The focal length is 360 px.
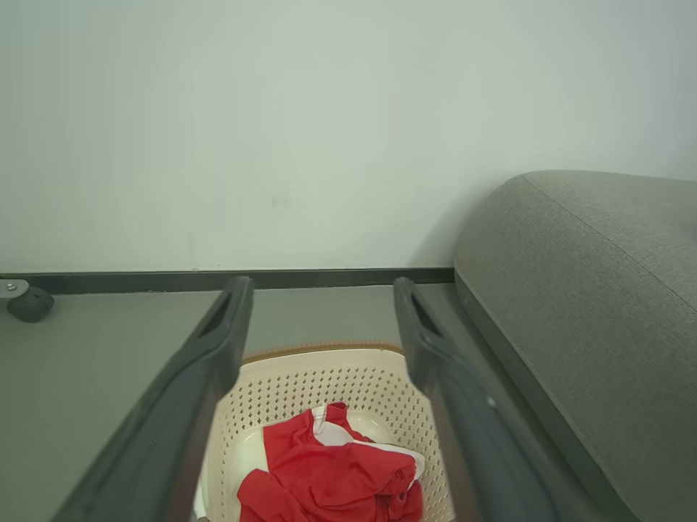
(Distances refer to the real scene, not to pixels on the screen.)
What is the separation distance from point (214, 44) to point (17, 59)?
24.6 centimetres

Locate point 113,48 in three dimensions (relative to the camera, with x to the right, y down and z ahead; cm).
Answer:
(-29.8, -27.2, 42.7)

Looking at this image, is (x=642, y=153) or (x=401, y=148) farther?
(x=642, y=153)

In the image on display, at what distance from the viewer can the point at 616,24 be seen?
0.588 m

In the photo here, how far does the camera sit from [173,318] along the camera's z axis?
627 mm

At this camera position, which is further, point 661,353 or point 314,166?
point 314,166

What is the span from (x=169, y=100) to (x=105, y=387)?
43.7 cm

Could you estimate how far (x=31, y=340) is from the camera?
524 millimetres

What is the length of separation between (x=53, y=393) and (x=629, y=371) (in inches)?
30.68

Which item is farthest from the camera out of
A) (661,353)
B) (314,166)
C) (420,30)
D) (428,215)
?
(428,215)

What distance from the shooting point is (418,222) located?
2.435 feet

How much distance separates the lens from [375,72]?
53.7 cm

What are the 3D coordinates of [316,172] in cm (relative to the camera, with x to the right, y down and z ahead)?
(-5.3, -15.2, 61.2)

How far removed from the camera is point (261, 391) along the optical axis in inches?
18.34

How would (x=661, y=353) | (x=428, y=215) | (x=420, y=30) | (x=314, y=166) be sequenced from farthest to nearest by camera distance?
(x=428, y=215)
(x=314, y=166)
(x=420, y=30)
(x=661, y=353)

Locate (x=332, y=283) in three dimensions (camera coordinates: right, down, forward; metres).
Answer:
(-0.033, 0.049, 0.778)

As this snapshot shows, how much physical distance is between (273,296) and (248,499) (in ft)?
1.275

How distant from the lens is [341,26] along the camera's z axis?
48.8 cm

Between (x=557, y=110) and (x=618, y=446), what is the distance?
549 mm

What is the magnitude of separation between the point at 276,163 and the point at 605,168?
686mm

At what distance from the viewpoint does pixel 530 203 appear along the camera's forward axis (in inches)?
23.46

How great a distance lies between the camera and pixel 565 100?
650 millimetres

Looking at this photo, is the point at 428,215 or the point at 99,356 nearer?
the point at 99,356
